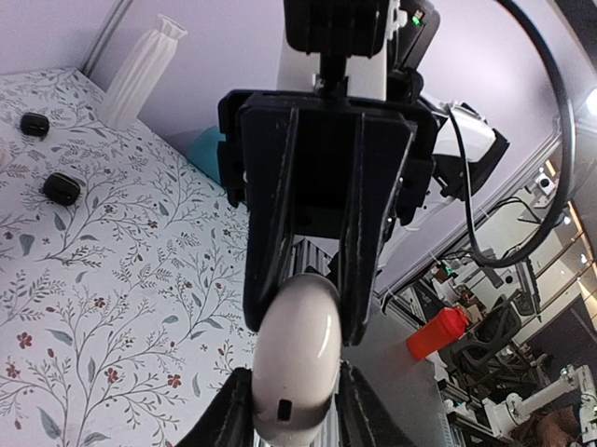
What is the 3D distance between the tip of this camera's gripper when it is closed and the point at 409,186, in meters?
0.099

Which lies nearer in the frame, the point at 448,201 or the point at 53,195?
the point at 53,195

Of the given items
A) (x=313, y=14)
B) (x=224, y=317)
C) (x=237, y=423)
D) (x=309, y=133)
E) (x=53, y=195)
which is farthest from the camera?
(x=224, y=317)

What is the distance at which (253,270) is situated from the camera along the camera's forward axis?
86 mm

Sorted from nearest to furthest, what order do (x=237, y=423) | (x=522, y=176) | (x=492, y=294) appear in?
(x=237, y=423) → (x=522, y=176) → (x=492, y=294)

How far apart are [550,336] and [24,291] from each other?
154.05 inches

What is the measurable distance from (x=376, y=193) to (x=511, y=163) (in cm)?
80.3

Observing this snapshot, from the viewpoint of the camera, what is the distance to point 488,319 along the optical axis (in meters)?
2.280

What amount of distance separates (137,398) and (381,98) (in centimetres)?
33.6

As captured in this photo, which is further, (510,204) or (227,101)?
(510,204)

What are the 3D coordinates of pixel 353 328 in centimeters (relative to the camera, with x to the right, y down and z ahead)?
(1.6, 3.0, 8.2)

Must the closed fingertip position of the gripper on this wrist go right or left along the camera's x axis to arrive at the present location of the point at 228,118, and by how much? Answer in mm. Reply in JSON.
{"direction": "left", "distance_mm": 30}

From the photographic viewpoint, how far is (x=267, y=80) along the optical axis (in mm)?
655

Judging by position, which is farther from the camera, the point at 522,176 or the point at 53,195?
the point at 522,176

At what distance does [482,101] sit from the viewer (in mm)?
629

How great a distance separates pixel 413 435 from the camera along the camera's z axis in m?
0.502

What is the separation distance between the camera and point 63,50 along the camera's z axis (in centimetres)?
51.9

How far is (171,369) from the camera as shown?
315 millimetres

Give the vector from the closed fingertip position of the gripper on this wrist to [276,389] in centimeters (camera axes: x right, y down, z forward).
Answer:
(-0.5, -1.1, -2.5)

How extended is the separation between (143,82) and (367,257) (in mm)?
592

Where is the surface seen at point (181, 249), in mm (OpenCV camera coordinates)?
(-178, 48, 475)

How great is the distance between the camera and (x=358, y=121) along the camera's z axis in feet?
0.373

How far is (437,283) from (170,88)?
1.321 metres

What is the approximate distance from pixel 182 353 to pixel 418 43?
388 mm

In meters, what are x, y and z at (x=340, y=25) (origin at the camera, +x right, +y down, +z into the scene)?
(0.015, -0.064, 0.092)

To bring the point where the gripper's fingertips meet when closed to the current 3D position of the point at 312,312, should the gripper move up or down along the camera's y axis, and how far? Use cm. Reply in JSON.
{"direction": "up", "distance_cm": 2.9}

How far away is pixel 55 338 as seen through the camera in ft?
0.784
